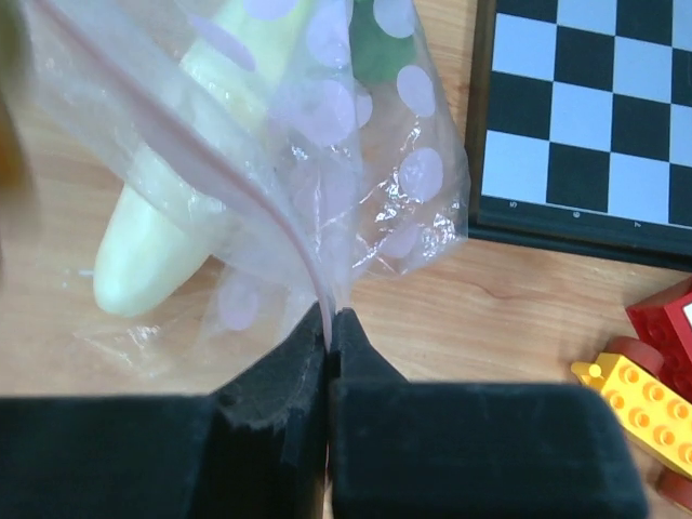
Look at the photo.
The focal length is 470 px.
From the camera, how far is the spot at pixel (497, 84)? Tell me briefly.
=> Looking through the camera, the spot at pixel (497, 84) is about 0.251 m away.
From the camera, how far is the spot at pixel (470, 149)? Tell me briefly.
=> Looking through the camera, the spot at pixel (470, 149) is about 0.262 m away.
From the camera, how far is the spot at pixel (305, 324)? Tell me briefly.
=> Looking through the camera, the spot at pixel (305, 324) is about 0.124 m away.
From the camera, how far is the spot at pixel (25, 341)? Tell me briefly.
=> Looking through the camera, the spot at pixel (25, 341) is about 0.246 m away.
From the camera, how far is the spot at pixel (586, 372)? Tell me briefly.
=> Looking through the camera, the spot at pixel (586, 372) is about 0.250 m away.
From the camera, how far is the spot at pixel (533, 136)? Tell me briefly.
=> Looking through the camera, the spot at pixel (533, 136) is about 0.248 m away.
